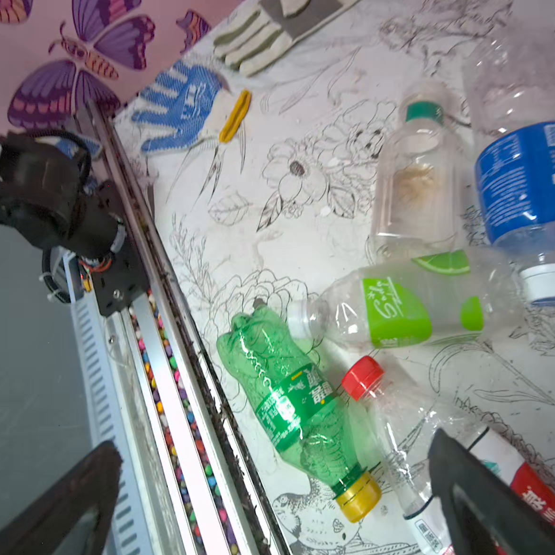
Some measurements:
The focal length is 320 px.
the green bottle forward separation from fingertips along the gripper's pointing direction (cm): 10.4
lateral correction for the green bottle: right
